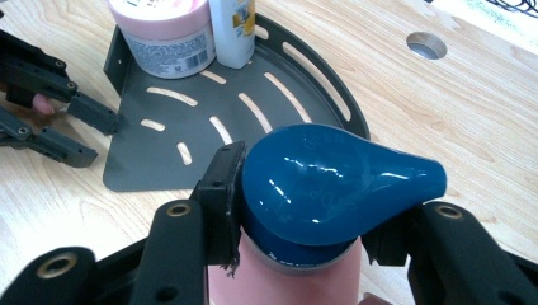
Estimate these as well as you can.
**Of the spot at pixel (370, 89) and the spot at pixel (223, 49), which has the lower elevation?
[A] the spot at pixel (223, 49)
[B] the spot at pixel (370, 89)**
[B] the spot at pixel (370, 89)

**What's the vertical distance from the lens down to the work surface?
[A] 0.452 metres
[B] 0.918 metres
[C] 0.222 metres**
[C] 0.222 metres

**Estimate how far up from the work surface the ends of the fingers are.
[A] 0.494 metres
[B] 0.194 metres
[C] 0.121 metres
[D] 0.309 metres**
[C] 0.121 metres

